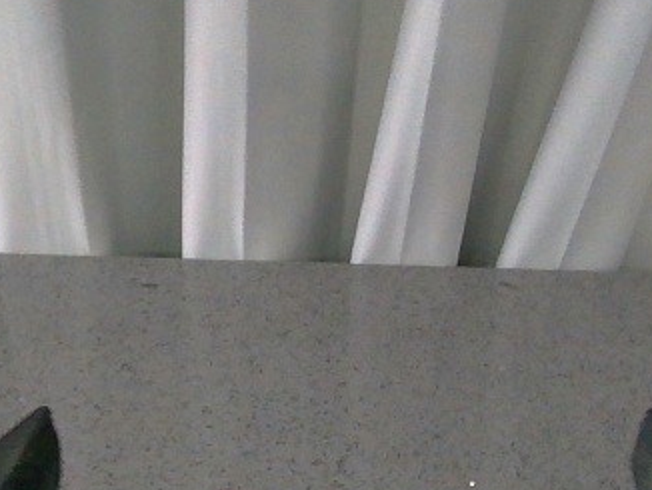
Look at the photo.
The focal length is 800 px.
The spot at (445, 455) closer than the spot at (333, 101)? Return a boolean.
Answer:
True
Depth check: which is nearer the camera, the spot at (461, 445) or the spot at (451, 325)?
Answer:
The spot at (461, 445).
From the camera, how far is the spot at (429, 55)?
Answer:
55.1 centimetres.
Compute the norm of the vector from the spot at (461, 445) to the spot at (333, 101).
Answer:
26.5 centimetres.
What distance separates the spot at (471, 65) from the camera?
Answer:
56.3 centimetres.
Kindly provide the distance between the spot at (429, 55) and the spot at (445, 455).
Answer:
26.4 centimetres.
